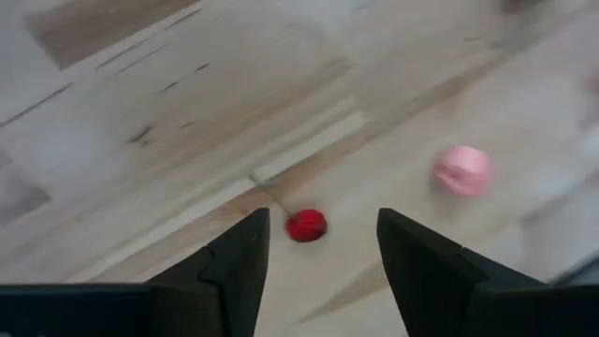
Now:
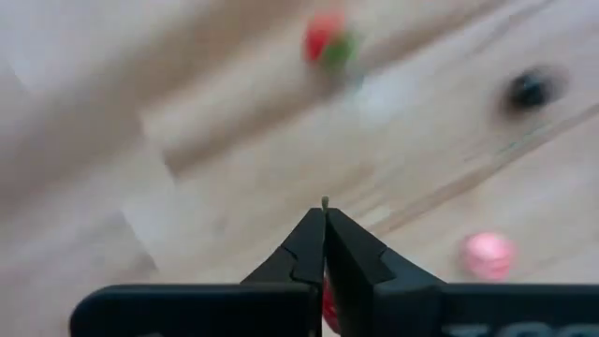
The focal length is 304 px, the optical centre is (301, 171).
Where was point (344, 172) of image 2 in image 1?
[310, 67]
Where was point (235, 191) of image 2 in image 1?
[157, 90]
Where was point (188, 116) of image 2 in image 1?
out of view
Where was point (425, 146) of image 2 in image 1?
[411, 36]
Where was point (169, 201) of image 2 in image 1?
[55, 104]
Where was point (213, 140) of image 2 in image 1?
[114, 8]
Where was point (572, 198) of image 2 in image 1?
[551, 108]
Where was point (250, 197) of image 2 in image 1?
[180, 98]
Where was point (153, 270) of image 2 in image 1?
[47, 202]
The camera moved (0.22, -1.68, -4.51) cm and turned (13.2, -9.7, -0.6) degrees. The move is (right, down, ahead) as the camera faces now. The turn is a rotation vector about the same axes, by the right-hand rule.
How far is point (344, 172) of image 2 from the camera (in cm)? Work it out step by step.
In image 1: (310, 67)
Lens distortion: small
Without the rotation = (310, 67) rotated by (-13.2, 9.7, 0.6) degrees = (361, 140)
Disparity in y = 140 − 172 = -32 px
Pixels from centre = 140 − 171 = -31 px
Depth = (focal length × move down − pixels from centre × move ahead) / disparity = (304 × (-1.68) − (-31) × (-4.51)) / (-32) = (-510.72 − 139.81) / (-32) = -650.53 / (-32) = 20.3 cm
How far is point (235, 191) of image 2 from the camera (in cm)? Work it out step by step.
In image 1: (157, 90)
Lens distortion: small
Without the rotation = (157, 90) rotated by (-13.2, 9.7, 0.6) degrees = (220, 164)
Disparity in y = 164 − 191 = -27 px
Pixels from centre = 164 − 171 = -7 px
Depth = (focal length × move down − pixels from centre × move ahead) / disparity = (304 × (-1.68) − (-7) × (-4.51)) / (-27) = (-510.72 − 31.57) / (-27) = -542.29 / (-27) = 20.1 cm
